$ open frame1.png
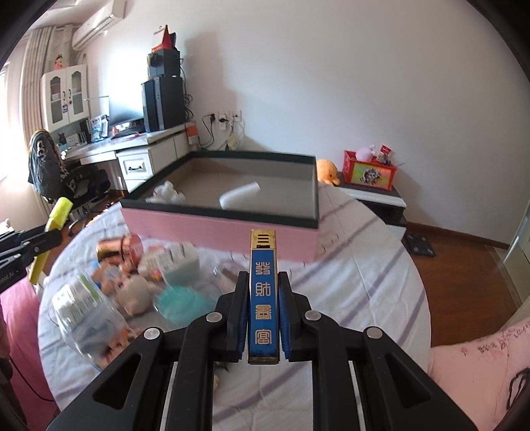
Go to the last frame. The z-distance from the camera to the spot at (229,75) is 110.0 centimeters.
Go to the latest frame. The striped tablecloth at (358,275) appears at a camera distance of 20.9 centimeters.
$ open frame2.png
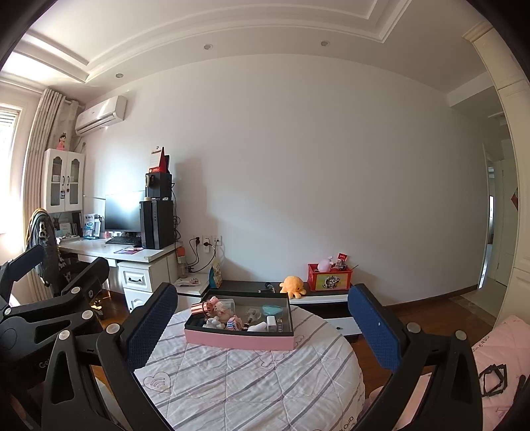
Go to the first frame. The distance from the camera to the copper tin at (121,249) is 19.5 centimeters.
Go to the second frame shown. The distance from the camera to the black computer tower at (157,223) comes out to 137.0 centimeters.
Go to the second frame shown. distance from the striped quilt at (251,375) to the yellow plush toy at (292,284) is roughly 107.9 centimeters
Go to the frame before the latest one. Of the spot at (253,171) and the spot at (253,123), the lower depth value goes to the spot at (253,171).
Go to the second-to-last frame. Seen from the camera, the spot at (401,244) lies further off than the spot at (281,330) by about 17.4 centimeters.
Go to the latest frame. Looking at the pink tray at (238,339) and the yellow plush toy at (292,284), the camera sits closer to the pink tray.
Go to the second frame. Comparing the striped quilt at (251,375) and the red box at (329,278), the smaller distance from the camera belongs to the striped quilt.
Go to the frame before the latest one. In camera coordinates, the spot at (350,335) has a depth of 6.6 centimeters.
